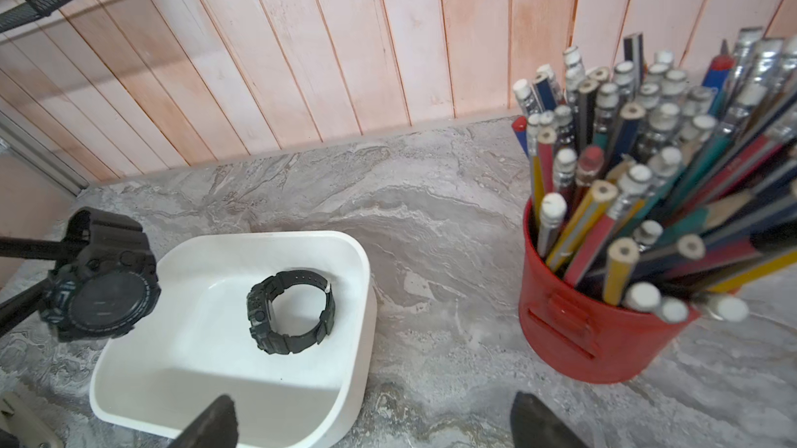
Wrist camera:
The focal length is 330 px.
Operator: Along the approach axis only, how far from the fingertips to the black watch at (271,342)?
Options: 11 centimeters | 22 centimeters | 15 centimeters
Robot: 15 centimeters
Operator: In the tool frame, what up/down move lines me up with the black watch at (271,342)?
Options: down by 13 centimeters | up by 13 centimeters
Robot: down by 13 centimeters
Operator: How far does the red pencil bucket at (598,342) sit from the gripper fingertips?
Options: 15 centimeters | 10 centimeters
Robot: 15 centimeters
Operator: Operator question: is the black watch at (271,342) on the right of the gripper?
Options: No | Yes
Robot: No
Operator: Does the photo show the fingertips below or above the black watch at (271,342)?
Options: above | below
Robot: below
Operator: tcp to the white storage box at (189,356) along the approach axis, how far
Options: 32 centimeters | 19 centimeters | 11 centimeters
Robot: 19 centimeters
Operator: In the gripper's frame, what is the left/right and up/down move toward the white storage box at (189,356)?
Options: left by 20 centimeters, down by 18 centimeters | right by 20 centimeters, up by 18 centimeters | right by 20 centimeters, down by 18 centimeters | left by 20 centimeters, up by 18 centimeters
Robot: left by 20 centimeters, down by 18 centimeters
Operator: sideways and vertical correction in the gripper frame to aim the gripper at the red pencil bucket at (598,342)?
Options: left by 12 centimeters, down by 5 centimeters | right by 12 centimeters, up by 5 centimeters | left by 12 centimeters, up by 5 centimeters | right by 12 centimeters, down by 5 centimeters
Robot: right by 12 centimeters, down by 5 centimeters
